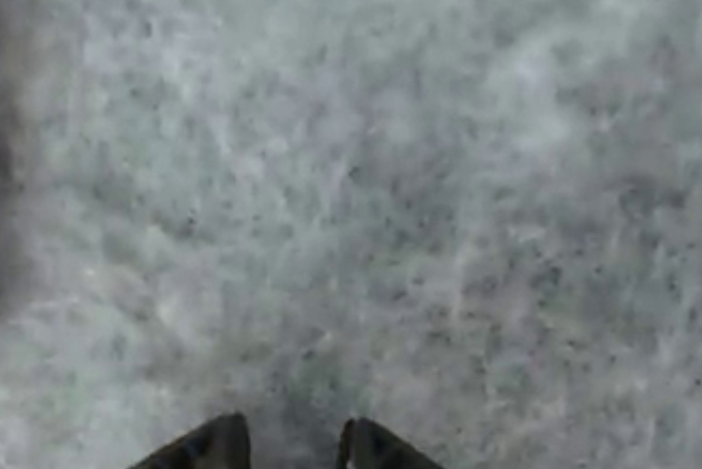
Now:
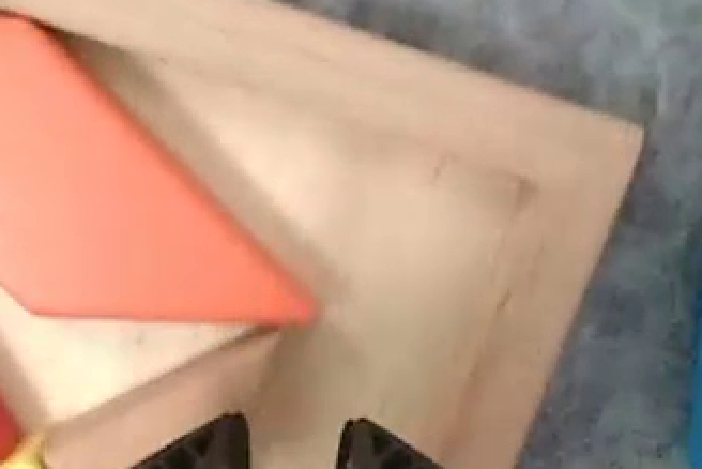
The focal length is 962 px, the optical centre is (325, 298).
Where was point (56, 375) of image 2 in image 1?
out of view
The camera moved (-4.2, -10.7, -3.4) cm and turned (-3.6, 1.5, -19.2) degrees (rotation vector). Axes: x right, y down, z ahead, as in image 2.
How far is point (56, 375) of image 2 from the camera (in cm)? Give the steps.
In image 1: out of view, so can't triangulate
Depth ~ 12.9 cm
